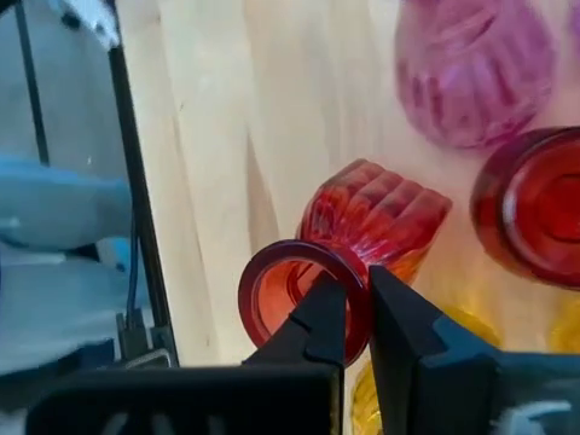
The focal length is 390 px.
<question>How far away does the spot at pixel x=172, y=163 sit from the point where this was shot? Roughly is fine.</question>
<answer>I'd estimate 0.37 metres.</answer>
<question>How far away does the spot at pixel x=73, y=150 sit from the point where this was shot? Roughly is fine.</question>
<answer>I'd estimate 1.73 metres.</answer>
<question>How far away does the spot at pixel x=539, y=161 sit from the point where this was shot? Roughly is fine.</question>
<answer>I'd estimate 0.10 metres.</answer>
<question>How far away does the spot at pixel x=79, y=167 sit from the point where this was shot? Roughly is fine.</question>
<answer>I'd estimate 1.72 metres.</answer>
<question>How far away does the spot at pixel x=575, y=346 sit from the point where this was shot? Roughly is fine.</question>
<answer>I'd estimate 0.17 metres.</answer>
<question>How far away does the spot at pixel x=308, y=355 sit from the point where this was shot? Roughly is fine.</question>
<answer>I'd estimate 0.06 metres.</answer>
<question>distance from camera to the spot at pixel x=257, y=325? Roughly is fine.</question>
<answer>Approximately 0.11 metres.</answer>
<question>Please compute the straight-line distance between the spot at pixel x=308, y=355 and the spot at pixel x=79, y=167. Roughly is fine.</question>
<answer>I'd say 1.90 metres.</answer>
